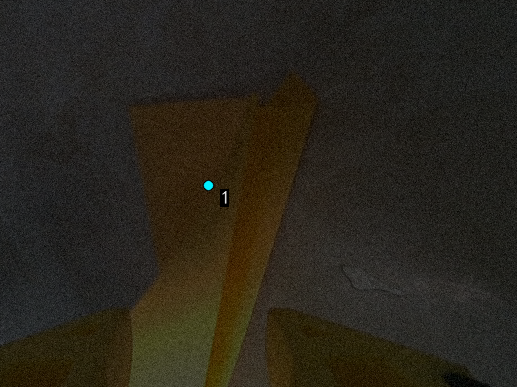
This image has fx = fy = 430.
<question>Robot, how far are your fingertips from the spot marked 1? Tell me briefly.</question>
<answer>From the end effector fingertips to the spot marked 1 it is 63 millimeters.</answer>
